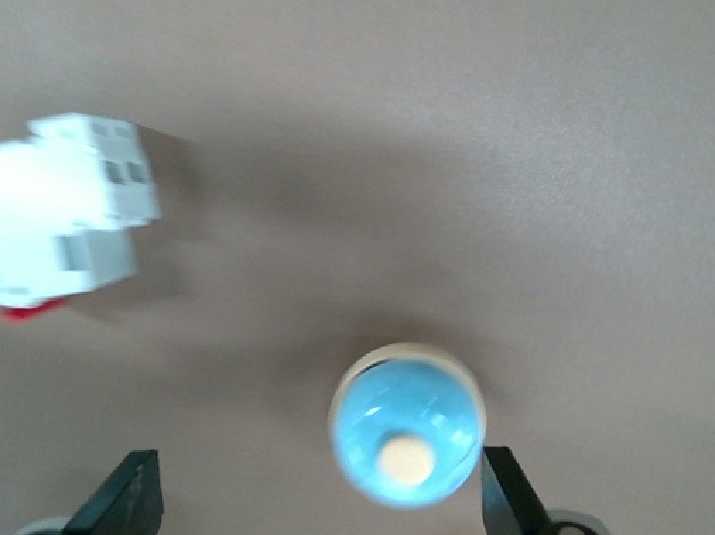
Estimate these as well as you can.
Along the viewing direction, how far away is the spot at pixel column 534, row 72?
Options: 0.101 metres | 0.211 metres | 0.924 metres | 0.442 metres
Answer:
0.211 metres
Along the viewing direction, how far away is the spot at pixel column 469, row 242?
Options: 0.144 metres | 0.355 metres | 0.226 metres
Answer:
0.226 metres
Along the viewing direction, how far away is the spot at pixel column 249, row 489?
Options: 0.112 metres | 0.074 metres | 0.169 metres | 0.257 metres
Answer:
0.257 metres
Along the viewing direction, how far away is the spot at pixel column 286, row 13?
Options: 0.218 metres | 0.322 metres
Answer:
0.218 metres
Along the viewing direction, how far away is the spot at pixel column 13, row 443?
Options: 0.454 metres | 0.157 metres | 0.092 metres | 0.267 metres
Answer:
0.267 metres
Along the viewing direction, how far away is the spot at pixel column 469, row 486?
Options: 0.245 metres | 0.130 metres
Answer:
0.245 metres
